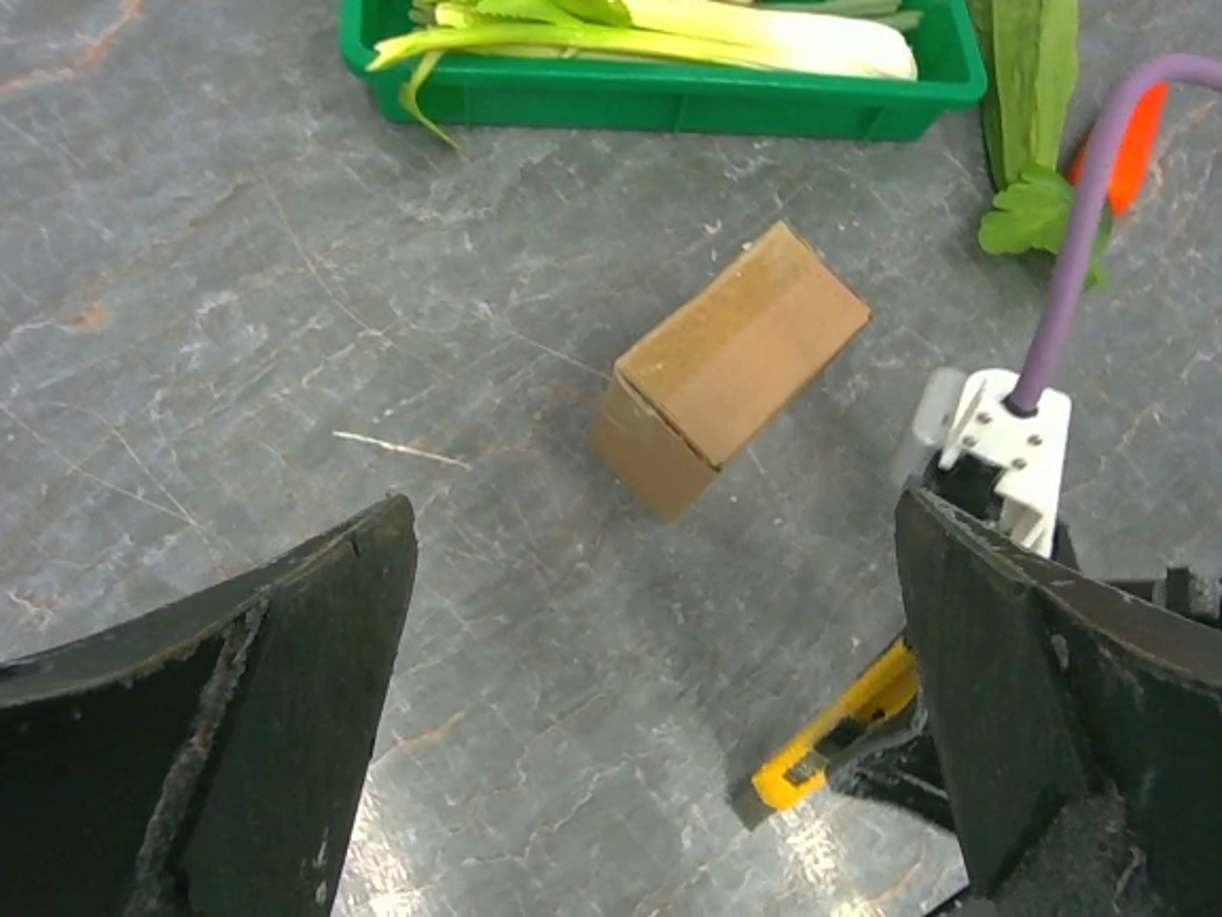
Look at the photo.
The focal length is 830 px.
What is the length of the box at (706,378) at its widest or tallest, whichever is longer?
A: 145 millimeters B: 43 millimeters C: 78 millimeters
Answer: A
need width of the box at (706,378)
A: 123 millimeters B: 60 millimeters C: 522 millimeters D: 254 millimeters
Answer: B
